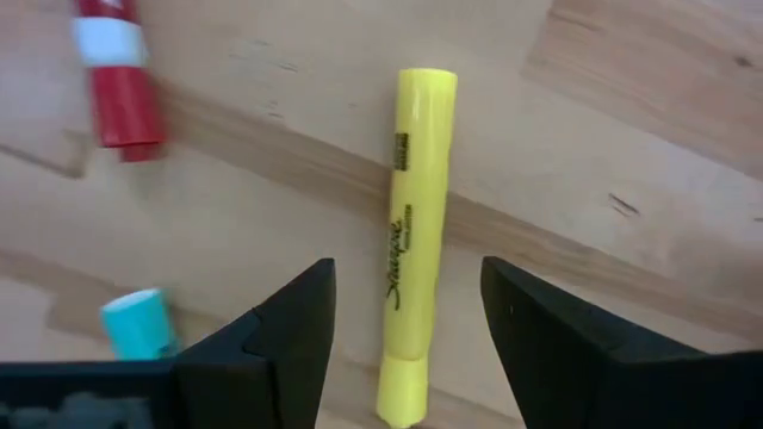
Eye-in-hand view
Query: Which way do you tap the red-and-white marker at (113, 72), right or left in this view, to close the gap between it and the yellow marker at (410, 238)? Format: JSON
Result: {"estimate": "right"}
Query: If columns are counted from the image's left edge, is the yellow marker at (410, 238)'s column number minus the red-and-white marker at (113, 72)'s negative or positive? Format: JSON
Result: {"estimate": "positive"}
